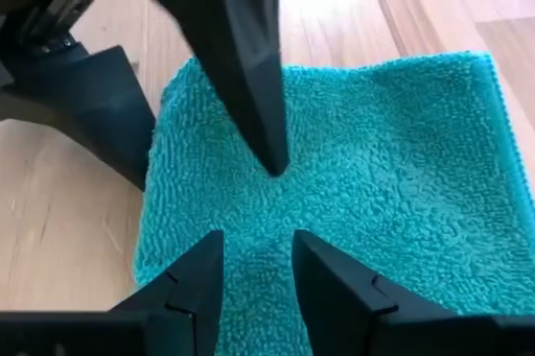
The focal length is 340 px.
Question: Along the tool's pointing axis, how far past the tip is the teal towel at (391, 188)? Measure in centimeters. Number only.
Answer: 3.3

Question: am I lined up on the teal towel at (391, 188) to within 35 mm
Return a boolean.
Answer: false

